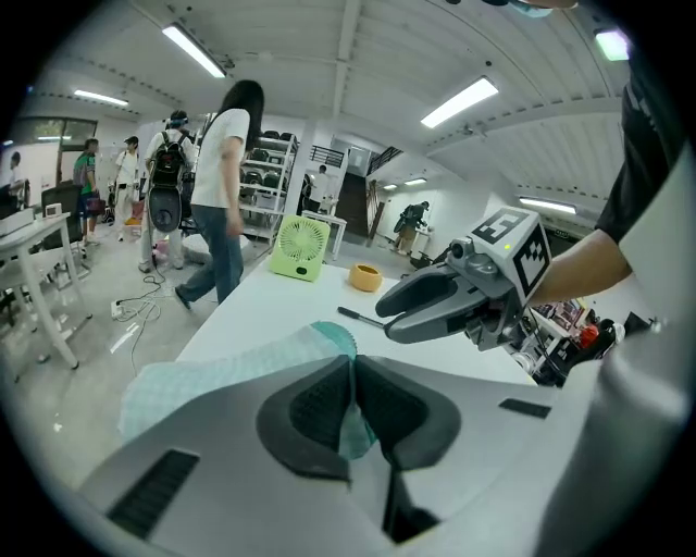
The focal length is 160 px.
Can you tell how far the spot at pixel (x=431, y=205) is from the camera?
168.6 inches
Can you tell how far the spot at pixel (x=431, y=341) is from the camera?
12.9 inches
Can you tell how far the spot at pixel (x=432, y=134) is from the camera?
89.0 inches
